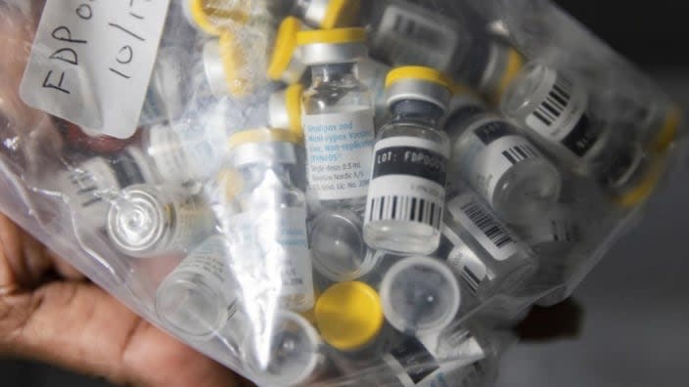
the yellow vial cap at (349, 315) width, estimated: 14 millimeters.
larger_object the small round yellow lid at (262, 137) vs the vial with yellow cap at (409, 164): The vial with yellow cap.
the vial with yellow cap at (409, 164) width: 14 millimeters.
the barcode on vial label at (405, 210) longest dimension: 14 millimeters.
